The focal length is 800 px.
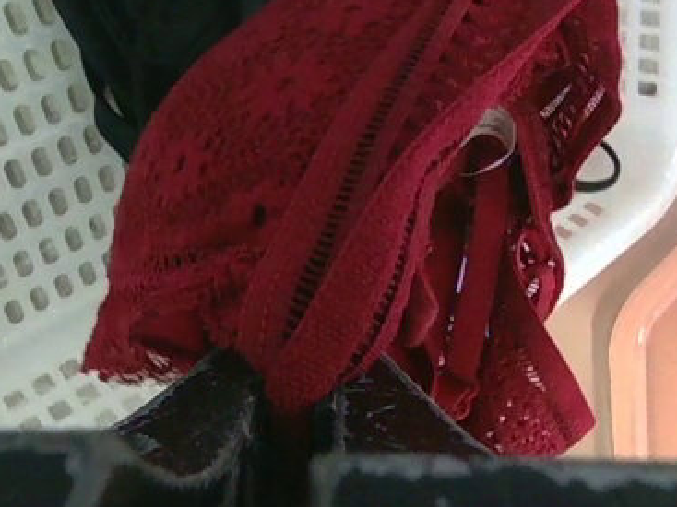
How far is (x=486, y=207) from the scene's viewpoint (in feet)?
0.473

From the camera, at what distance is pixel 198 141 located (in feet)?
0.405

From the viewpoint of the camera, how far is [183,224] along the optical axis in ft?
0.387

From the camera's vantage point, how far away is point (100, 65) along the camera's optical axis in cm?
25.0

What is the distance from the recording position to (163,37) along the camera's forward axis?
249 mm

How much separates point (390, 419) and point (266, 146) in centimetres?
4.7

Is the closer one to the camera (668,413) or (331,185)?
(331,185)

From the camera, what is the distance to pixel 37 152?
10.43 inches

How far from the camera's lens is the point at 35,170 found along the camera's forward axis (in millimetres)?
268

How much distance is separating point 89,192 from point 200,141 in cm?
17.2

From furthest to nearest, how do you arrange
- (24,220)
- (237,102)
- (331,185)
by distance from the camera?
(24,220) → (237,102) → (331,185)

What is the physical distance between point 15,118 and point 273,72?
0.545 feet

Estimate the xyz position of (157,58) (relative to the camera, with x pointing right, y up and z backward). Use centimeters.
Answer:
(-5.8, 6.3, -25.2)

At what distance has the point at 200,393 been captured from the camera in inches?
3.64

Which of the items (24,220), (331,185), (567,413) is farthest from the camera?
(24,220)

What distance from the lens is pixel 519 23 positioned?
12.0 cm

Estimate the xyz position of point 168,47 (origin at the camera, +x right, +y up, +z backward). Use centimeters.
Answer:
(-5.4, 6.6, -25.1)

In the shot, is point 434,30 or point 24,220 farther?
point 24,220

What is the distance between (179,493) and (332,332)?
5.2cm

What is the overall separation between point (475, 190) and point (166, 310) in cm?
5.9

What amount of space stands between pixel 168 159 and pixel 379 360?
0.050m

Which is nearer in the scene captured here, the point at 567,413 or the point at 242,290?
the point at 242,290

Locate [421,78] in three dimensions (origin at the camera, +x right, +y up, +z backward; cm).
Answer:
(1.2, 2.5, -11.0)
